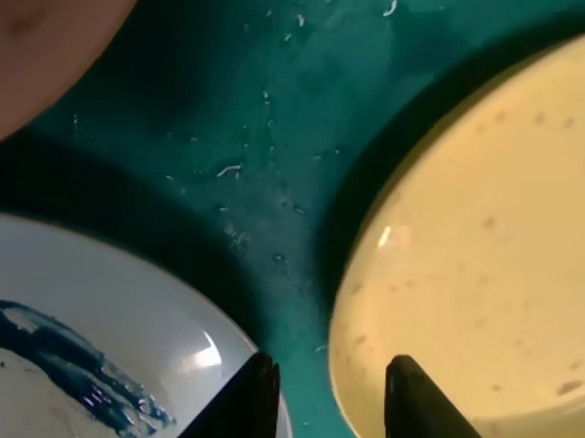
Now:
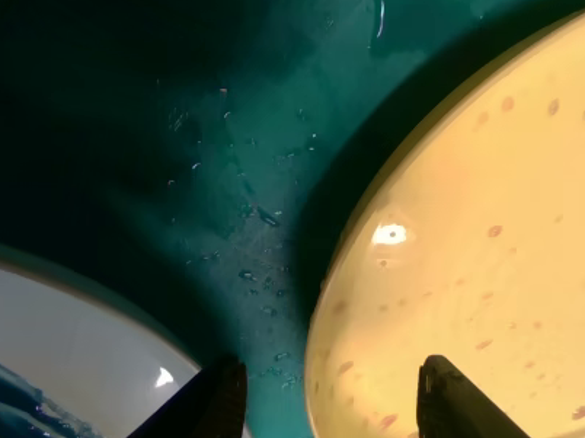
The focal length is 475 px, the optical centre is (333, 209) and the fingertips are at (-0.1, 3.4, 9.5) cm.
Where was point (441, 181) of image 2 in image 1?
[445, 180]
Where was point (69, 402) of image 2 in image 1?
[126, 365]
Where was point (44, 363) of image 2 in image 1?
[109, 329]
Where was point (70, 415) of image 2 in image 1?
[126, 376]
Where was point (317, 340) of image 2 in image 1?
[338, 317]
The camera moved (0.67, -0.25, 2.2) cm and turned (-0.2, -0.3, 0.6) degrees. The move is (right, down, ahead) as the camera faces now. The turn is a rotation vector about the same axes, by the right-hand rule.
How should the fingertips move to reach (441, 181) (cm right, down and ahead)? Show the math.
In image 1: (445, 180)
Lens distortion: small
Without the rotation = (445, 180) rotated by (0.2, 0.3, -0.6) degrees = (447, 177)
Disparity in x = 447 - 441 = 6 px, too small to triangulate
Estimated depth: about 11.3 cm
Right of the camera = (x - centre x) * depth / focal length = (441 - 333) * 11.3 / 475 = 2.6 cm
Down from the camera = (y - centre y) * depth / focal length = (181 - 209) * 11.3 / 475 = -0.7 cm
From the fingertips = (right, down, depth) - fingertips = (2.6, -0.7, 11.3) - (-0.1, 3.4, 9.5) = (2.7, -4.1, 1.8) cm
Between the fingers? no
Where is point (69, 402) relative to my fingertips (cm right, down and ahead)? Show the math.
In image 1: (126, 365)
Lens distortion: small
Without the rotation = (126, 365) rotated by (0.2, 0.3, -0.6) degrees = (131, 365)
Disparity in x = 131 - 69 = 62 px
Pixels from centre = 131 - 333 = -202 px
Depth = (focal length * move right - pixels from centre * move ahead) / disparity = (475 * 0.67 - (-202) * 2.2) / 62 = (318.25 - (-444.4)) / 62 = 762.65 / 62 = 12.3 cm
Right of the camera = (x - centre x) * depth / focal length = (69 - 333) * 12.3 / 475 = -6.8 cm
Down from the camera = (y - centre y) * depth / focal length = (402 - 209) * 12.3 / 475 = 5.0 cm
From the fingertips = (right, down, depth) - fingertips = (-6.8, 5.0, 12.3) - (-0.1, 3.4, 9.5) = (-6.7, 1.6, 2.8) cm
Between the fingers? no
